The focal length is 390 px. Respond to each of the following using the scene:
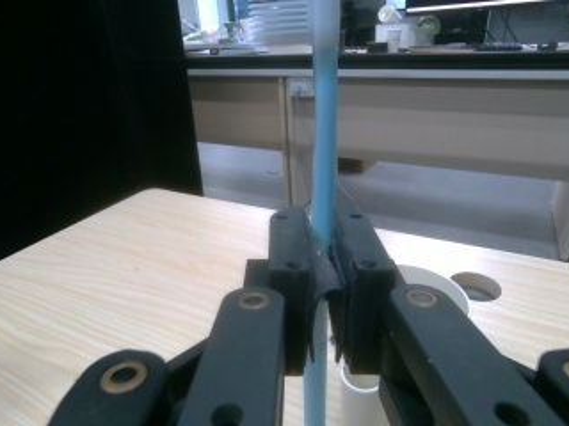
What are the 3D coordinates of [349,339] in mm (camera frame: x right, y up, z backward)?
(14, -27, -82)

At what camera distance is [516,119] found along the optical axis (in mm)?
1307

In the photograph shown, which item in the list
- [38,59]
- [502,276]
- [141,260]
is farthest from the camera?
[38,59]

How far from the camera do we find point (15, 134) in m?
1.11

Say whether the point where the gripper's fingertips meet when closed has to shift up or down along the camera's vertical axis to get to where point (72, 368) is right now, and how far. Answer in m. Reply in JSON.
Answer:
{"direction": "down", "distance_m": 0.125}

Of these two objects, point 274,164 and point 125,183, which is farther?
point 274,164

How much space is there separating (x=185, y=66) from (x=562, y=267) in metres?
1.22

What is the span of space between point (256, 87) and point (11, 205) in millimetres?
1045

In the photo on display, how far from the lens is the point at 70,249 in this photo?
19.96 inches

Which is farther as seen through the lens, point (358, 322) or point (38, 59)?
point (38, 59)

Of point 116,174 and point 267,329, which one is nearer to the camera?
point 267,329

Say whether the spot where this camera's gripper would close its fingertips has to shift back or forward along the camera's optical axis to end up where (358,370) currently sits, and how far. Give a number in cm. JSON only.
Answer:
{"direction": "back", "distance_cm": 2.8}

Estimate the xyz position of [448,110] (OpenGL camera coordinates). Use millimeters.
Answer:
(595, 370, -1401)

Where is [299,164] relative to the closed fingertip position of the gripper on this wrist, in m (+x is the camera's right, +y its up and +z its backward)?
(0.063, 0.239, -1.715)

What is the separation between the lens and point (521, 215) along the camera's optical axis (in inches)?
70.75

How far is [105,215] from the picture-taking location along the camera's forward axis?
59.5cm

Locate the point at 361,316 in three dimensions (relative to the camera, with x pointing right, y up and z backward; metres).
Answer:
(0.016, -0.022, -0.080)

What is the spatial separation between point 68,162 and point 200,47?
92.5 centimetres

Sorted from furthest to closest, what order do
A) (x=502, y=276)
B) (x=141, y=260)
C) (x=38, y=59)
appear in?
(x=38, y=59) > (x=141, y=260) > (x=502, y=276)

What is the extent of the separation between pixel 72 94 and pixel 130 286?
3.545 ft

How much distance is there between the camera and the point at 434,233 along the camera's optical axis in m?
1.69

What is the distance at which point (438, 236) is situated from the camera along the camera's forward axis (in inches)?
65.62

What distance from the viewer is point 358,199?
202.5cm

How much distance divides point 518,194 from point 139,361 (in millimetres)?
2286

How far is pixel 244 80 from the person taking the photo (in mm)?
1721

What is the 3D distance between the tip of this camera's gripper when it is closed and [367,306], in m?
0.04

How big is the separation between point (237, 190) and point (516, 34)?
5.149 ft
